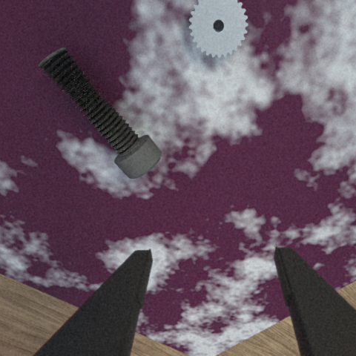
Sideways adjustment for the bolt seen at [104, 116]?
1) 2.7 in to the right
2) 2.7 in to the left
2

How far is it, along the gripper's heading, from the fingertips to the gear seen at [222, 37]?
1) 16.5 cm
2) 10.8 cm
2

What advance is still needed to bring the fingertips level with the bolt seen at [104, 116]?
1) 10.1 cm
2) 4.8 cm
1

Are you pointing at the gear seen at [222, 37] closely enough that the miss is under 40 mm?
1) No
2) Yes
1

